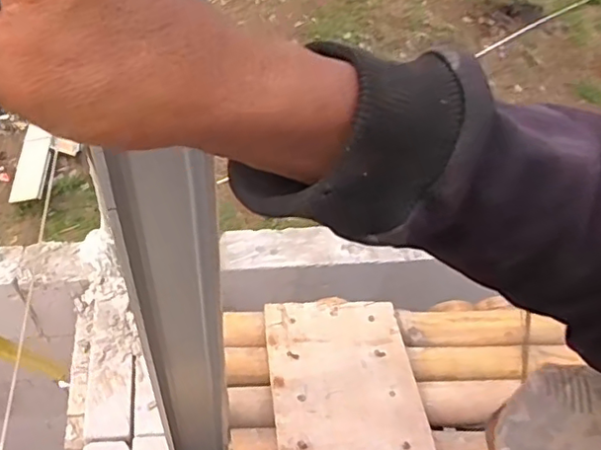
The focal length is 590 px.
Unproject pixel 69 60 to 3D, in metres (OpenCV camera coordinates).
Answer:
(-0.061, -0.044, 0.151)

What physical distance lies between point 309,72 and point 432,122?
0.161ft

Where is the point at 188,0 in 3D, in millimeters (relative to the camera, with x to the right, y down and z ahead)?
(-32, -63, 167)

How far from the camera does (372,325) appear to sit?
798 millimetres

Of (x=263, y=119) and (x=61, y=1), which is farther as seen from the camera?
(x=263, y=119)

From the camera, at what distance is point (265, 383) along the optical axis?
2.467 feet

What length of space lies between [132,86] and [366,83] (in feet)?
0.25

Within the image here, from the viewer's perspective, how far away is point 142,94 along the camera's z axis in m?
0.16

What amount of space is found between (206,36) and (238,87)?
17mm

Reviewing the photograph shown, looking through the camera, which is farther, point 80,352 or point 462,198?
point 80,352

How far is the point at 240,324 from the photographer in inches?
31.37

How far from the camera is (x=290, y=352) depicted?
0.75m

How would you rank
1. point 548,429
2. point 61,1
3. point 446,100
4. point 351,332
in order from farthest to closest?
point 351,332, point 548,429, point 446,100, point 61,1

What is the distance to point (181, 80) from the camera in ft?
0.54

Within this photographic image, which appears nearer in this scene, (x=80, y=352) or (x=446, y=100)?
(x=446, y=100)

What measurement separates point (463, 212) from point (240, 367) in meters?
0.59

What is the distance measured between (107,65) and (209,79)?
29 millimetres

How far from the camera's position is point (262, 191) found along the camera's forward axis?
0.744 ft

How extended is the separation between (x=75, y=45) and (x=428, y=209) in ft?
0.44

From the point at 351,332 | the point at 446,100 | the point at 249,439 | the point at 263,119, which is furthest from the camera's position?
the point at 351,332

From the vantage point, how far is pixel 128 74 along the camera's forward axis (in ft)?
0.51

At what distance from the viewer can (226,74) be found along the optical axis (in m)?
0.17

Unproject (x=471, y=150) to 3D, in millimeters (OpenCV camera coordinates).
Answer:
(56, -25, 216)
